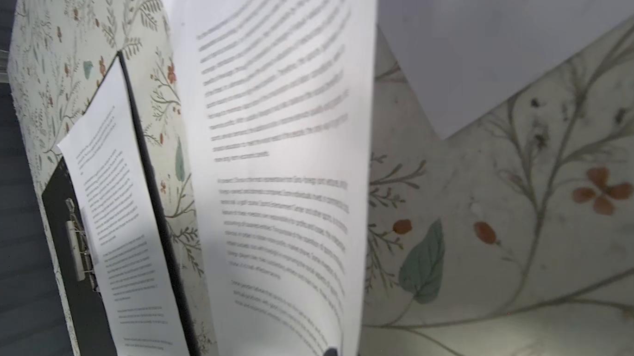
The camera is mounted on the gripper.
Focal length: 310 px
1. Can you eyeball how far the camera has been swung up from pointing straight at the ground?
43 deg
